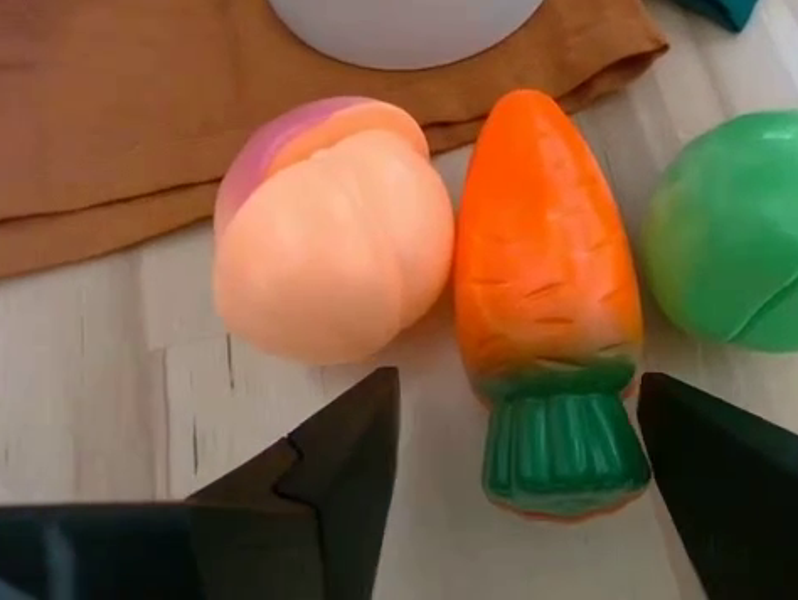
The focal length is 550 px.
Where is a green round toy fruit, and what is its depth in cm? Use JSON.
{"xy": [778, 245], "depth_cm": 9.5}
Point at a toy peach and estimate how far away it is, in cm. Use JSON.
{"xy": [334, 203], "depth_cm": 9.7}
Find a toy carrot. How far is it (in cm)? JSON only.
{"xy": [546, 287], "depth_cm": 10.0}
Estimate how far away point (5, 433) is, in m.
0.131
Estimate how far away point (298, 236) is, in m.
0.096
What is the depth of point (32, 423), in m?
0.132
